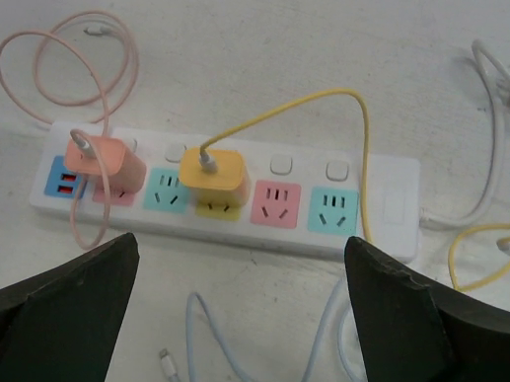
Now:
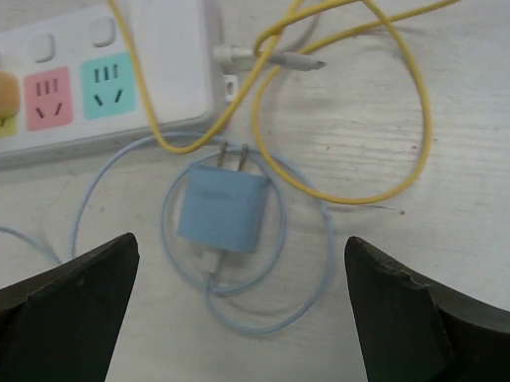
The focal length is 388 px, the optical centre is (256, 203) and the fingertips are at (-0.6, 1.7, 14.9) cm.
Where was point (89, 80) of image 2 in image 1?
[317, 201]
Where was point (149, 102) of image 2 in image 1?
[367, 234]
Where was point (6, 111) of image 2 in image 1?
[240, 202]
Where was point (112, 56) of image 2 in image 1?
[343, 191]
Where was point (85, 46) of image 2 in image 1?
[320, 176]
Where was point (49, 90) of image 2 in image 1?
[279, 197]
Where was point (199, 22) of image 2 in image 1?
[419, 190]
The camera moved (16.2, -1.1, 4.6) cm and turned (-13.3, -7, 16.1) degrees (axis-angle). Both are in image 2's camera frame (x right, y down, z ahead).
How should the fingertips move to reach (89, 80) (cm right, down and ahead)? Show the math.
In image 1: (317, 201)
Lens distortion: small
Corrected for the turn = (317, 201) rotated by (13.3, 7, -16.1) degrees = (353, 84)
Shift in x = 353 − 89 = 264 px
Pixels from centre = 353 − 256 = 97 px
Depth = (focal length × move right − pixels from centre × move ahead) ÷ shift = (388 × 16.2 − 97 × 4.6) ÷ 264 = (6285.6 − 446.2) ÷ 264 = 5839.4 ÷ 264 = 22.1 cm
Right of the camera = (x − centre x) × depth ÷ focal length = (89 − 256) × 22.1 ÷ 388 = -9.5 cm
Down from the camera = (y − centre y) × depth ÷ focal length = (80 − 203) × 22.1 ÷ 388 = -7.0 cm
Offset = (right, down, depth) − fingertips = (-9.5, -7.0, 22.1) − (-0.6, 1.7, 14.9) = (-8.9, -8.7, 7.2) cm
If I closed now, would that point be between the fingertips? no
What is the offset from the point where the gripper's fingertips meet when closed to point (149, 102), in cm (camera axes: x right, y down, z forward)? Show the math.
In image 1: (367, 234)
Lens distortion: small
Corrected for the turn = (367, 234) rotated by (13.3, 7, -16.1) degrees = (414, 103)
Shift in x = 414 − 149 = 265 px
Pixels from centre = 414 − 256 = 158 px
Depth = (focal length × move right − pixels from centre × move ahead) ÷ shift = (388 × 16.2 − 158 × 4.6) ÷ 265 = (6285.6 − 726.8) ÷ 265 = 5558.8 ÷ 265 = 21.0 cm
Right of the camera = (x − centre x) × depth ÷ focal length = (149 − 256) × 21.0 ÷ 388 = -5.8 cm
Down from the camera = (y − centre y) × depth ÷ focal length = (102 − 203) × 21.0 ÷ 388 = -5.5 cm
Offset = (right, down, depth) − fingertips = (-5.8, -5.5, 21.0) − (-0.6, 1.7, 14.9) = (-5.2, -7.2, 6.1) cm
If I closed now, would that point be between the fingertips? no
